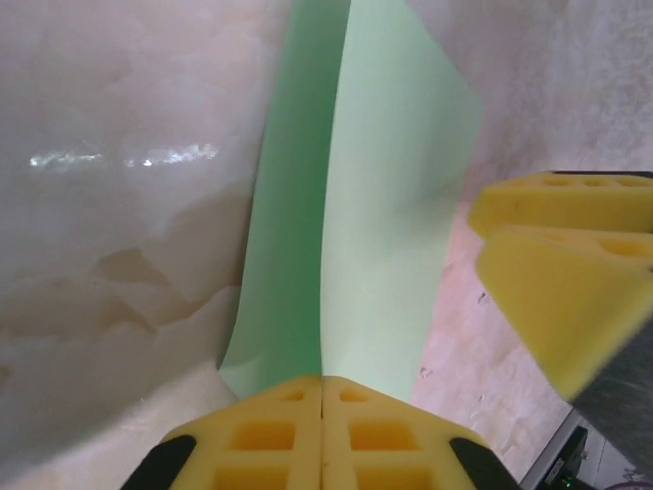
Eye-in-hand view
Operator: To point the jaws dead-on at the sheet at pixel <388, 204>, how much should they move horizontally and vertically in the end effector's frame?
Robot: Right by 2.2 cm and up by 2.5 cm.
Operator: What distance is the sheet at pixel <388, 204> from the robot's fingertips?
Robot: 7.0 cm.
